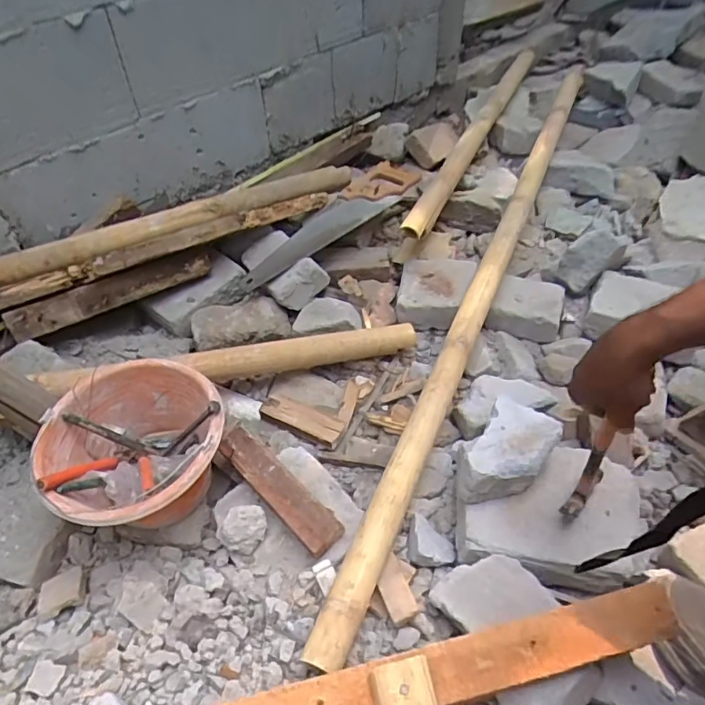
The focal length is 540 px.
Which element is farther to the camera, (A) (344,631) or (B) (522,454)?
(B) (522,454)

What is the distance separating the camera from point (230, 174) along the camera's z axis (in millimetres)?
1310

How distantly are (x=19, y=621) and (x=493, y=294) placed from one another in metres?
0.91

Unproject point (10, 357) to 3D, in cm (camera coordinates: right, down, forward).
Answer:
(-61.6, 0.9, 97.4)

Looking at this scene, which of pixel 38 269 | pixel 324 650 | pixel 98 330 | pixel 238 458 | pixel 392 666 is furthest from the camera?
pixel 98 330

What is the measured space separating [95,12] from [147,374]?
0.67 metres

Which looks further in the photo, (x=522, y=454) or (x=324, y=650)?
(x=522, y=454)

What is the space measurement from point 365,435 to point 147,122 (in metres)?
0.78

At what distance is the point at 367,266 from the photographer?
47.12 inches

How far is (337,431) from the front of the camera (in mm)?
932

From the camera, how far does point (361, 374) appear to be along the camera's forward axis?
1.08 meters

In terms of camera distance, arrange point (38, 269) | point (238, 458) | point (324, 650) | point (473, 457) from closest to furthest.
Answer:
1. point (324, 650)
2. point (473, 457)
3. point (238, 458)
4. point (38, 269)

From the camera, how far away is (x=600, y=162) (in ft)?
4.63

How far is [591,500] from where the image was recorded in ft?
2.55

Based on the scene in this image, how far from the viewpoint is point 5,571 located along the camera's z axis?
785 mm

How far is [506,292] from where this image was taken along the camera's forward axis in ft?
3.63

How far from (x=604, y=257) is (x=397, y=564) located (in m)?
0.72

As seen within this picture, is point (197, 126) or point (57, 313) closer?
point (57, 313)

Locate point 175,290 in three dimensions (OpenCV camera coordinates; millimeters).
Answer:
(-370, -129, 1132)

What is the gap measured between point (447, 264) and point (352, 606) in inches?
27.92

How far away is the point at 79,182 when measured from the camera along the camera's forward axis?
3.568 feet

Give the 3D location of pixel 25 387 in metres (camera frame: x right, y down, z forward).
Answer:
(-0.485, 0.052, 0.801)

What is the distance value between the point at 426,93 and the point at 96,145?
3.171ft
